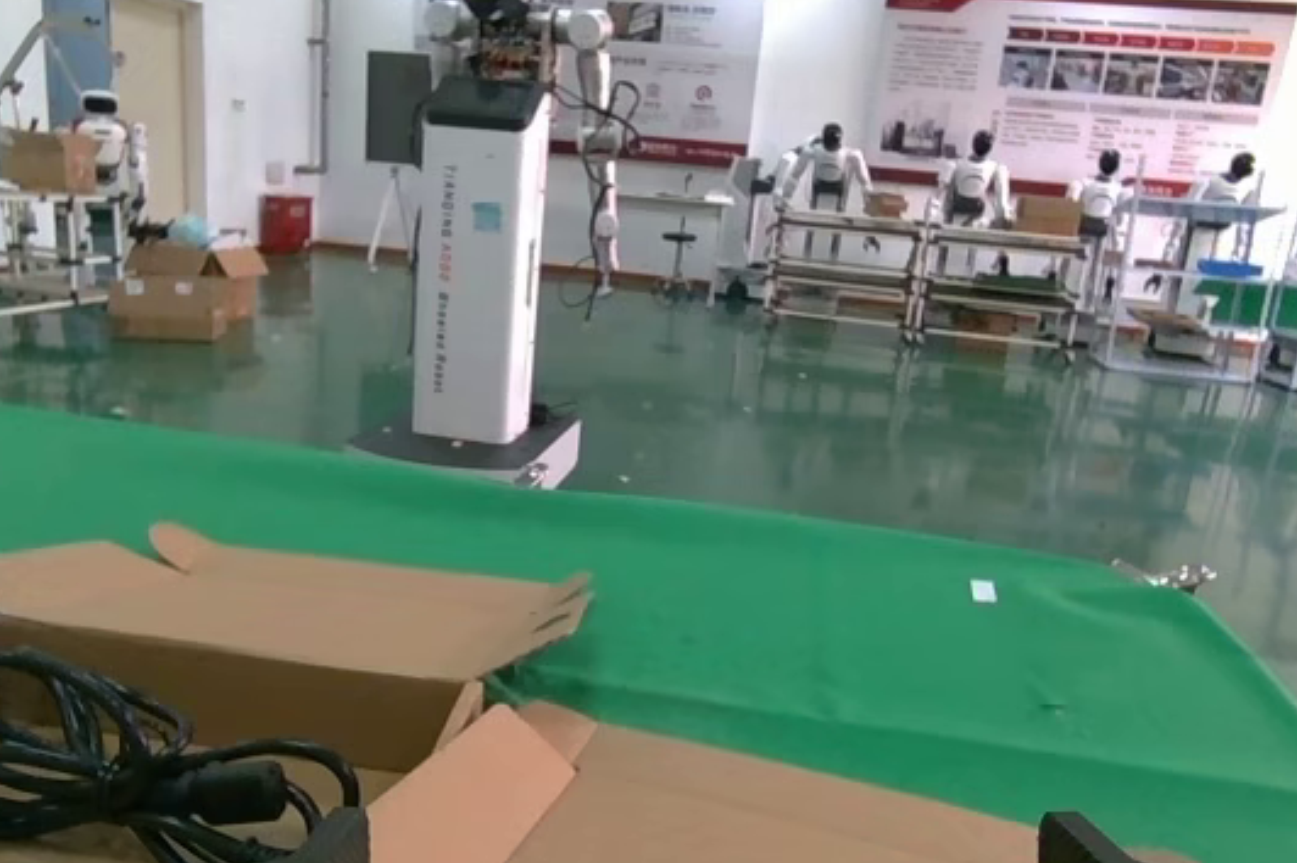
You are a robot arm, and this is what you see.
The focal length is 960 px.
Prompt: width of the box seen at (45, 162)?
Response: 0.30 m.

